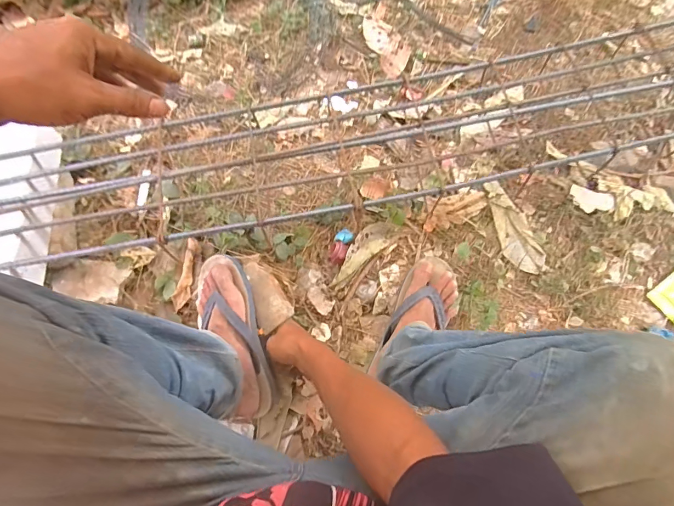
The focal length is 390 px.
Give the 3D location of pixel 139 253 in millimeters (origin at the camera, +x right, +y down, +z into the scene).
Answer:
(-375, 1, 754)

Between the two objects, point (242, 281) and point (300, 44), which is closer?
point (242, 281)

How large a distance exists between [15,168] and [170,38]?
466mm

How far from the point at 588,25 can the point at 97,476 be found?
3.957 ft

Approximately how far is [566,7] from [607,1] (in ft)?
0.326

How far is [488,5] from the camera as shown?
0.935 m

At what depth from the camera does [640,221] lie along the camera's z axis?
796 millimetres

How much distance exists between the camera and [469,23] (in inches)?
36.26

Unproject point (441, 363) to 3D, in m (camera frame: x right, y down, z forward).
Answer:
(0.142, 0.149, 0.534)

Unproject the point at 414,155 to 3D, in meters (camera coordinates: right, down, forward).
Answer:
(0.170, -0.213, 0.854)

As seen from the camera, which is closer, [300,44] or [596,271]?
[596,271]

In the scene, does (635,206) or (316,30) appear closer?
(635,206)

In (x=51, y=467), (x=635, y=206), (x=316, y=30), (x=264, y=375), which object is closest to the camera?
(x=51, y=467)

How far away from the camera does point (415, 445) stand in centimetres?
33.0

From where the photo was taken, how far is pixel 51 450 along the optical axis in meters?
0.303

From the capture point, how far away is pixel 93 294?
28.05 inches

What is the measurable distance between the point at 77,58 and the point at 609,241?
2.911ft

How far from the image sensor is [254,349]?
0.645 metres

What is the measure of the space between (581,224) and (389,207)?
387 millimetres

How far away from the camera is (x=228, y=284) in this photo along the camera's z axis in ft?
2.136

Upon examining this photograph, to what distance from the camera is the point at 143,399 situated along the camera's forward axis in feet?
1.202

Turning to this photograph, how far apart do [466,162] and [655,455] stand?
0.667 meters

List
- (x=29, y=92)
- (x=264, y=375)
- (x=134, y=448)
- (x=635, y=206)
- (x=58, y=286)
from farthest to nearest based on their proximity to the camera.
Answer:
(x=635, y=206), (x=58, y=286), (x=264, y=375), (x=134, y=448), (x=29, y=92)
